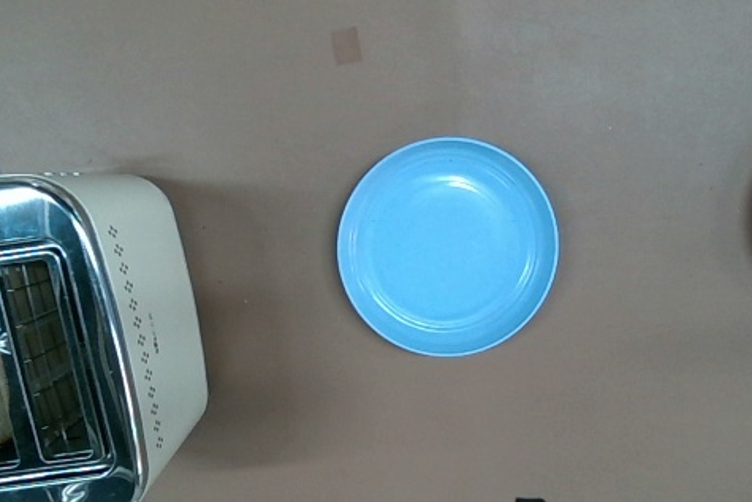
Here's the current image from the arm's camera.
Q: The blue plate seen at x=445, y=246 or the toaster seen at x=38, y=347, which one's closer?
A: toaster
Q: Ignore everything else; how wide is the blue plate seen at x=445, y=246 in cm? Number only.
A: 20.1
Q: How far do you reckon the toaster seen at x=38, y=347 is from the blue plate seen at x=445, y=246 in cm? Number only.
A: 34.0
